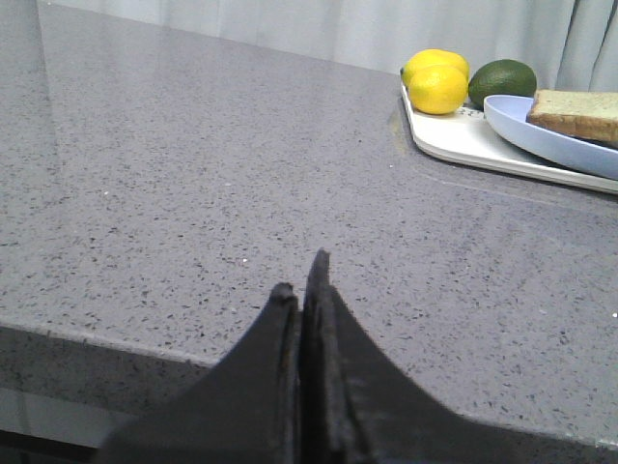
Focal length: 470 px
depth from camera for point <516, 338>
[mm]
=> 228mm
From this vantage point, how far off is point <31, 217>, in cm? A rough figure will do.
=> 25cm
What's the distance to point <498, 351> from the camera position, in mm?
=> 218mm
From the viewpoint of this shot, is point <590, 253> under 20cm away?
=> No
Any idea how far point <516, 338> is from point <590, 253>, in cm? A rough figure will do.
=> 13cm
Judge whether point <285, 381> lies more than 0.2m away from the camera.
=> No
